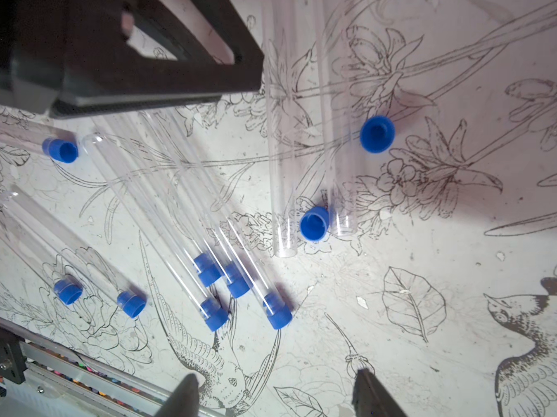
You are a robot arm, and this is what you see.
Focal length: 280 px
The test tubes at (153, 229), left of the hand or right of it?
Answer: Going by the photo, left.
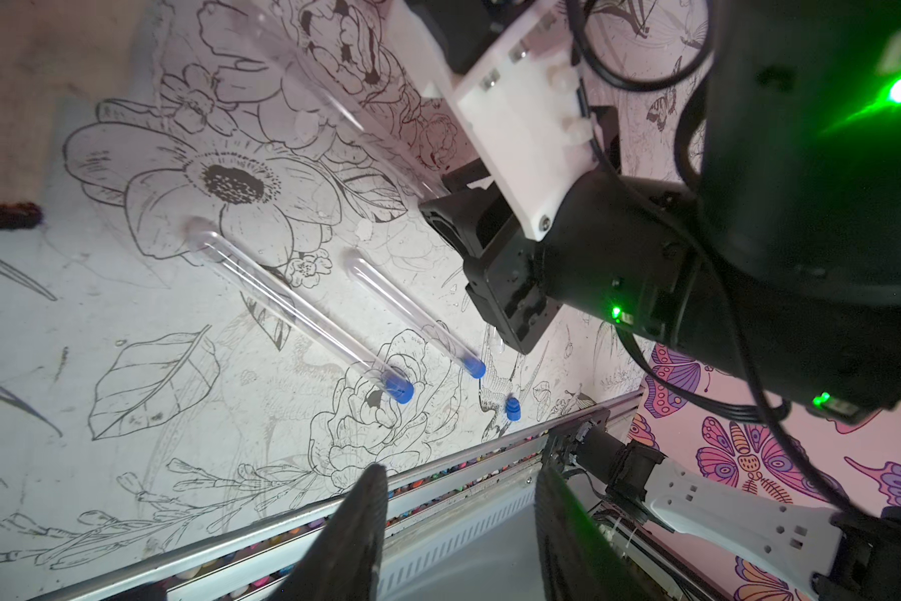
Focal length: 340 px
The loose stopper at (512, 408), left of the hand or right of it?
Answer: Going by the photo, right.
